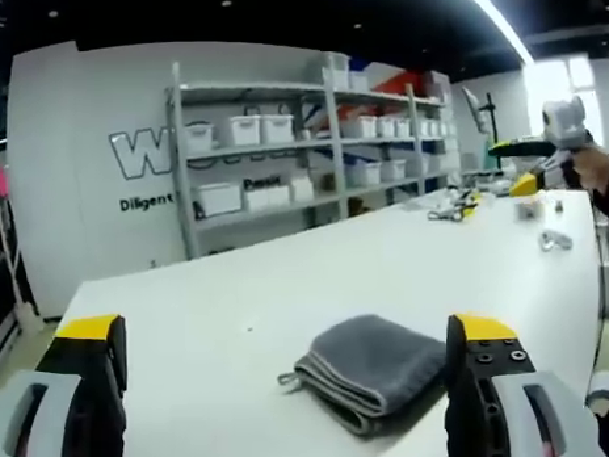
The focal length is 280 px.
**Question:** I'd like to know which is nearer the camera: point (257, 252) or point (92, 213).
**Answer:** Point (257, 252)

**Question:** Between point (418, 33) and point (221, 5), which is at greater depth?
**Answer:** Point (418, 33)

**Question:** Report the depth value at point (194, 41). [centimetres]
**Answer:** Around 234 cm

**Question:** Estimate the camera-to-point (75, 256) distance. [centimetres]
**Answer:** Around 192 cm

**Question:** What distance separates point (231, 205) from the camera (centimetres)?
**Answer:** Around 249 cm

